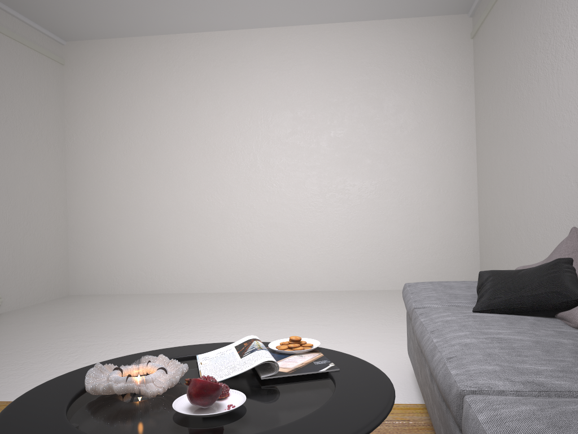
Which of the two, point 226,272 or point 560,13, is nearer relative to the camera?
point 560,13

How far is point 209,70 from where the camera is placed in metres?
6.17

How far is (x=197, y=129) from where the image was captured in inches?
243

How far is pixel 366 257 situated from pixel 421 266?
25.8 inches

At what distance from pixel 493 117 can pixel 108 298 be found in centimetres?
479

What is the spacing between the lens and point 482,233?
5.66 metres

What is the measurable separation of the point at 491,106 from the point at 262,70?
8.90 feet

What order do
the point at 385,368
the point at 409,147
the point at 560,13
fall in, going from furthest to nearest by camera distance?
the point at 409,147 → the point at 560,13 → the point at 385,368

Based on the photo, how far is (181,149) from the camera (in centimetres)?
620

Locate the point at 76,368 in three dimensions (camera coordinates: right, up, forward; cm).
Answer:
(-143, -92, 307)

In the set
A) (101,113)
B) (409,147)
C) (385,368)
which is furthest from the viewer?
(101,113)

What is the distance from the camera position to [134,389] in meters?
1.19

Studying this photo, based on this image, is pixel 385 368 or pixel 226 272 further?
pixel 226 272

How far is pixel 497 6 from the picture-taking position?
4837 millimetres

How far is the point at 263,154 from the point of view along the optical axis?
240 inches

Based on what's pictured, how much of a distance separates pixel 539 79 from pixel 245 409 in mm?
3562

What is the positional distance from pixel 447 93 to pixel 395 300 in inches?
99.3

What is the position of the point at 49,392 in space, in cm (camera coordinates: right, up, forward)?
(-66, -44, 127)

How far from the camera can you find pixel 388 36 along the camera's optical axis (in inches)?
234

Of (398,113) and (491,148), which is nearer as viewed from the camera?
(491,148)

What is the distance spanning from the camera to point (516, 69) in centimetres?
432

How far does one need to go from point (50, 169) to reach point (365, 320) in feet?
14.0

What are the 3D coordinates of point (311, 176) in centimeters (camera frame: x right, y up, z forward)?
(3, 50, 604)
